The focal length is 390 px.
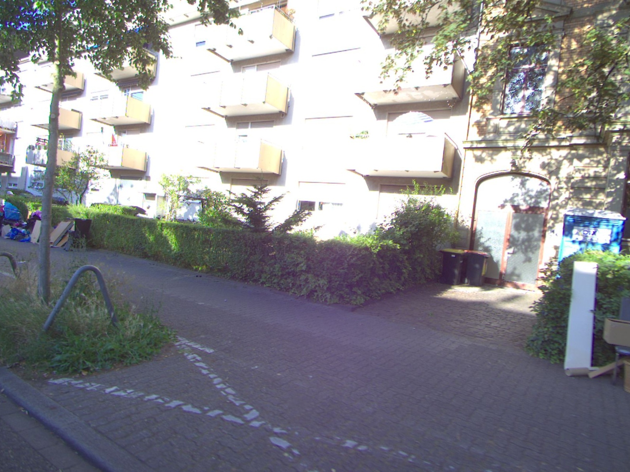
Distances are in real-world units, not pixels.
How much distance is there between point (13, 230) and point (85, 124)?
17.1 metres

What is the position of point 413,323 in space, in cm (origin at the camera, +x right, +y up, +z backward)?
(169, -144, -657)

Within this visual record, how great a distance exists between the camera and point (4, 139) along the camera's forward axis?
3530 cm

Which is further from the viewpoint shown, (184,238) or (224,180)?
(224,180)

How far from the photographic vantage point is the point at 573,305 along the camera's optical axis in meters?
5.17

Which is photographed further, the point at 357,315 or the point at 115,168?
the point at 115,168

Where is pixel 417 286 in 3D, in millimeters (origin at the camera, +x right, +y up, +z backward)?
(2801, -1340, -10497)

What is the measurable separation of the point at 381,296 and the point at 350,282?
140cm

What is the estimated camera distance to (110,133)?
85.8 ft

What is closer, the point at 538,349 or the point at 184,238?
the point at 538,349

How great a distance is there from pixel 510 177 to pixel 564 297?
863 cm

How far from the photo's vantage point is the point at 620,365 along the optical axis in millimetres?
4561

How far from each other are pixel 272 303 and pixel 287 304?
0.27 metres

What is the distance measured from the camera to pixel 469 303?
29.9ft

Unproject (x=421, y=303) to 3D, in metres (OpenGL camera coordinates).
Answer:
(2.36, -1.44, -8.50)

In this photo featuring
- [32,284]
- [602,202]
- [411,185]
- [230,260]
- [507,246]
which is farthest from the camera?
[411,185]

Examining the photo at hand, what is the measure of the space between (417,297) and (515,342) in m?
3.39

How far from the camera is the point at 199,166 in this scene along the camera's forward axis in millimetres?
18768

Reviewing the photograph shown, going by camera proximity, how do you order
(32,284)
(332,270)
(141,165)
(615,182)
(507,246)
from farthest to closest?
(141,165) > (507,246) > (615,182) > (332,270) > (32,284)

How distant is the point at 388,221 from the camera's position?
12.2 metres

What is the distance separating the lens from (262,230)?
9.45m

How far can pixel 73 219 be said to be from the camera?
12.9 metres

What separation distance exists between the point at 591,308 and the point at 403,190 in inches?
395
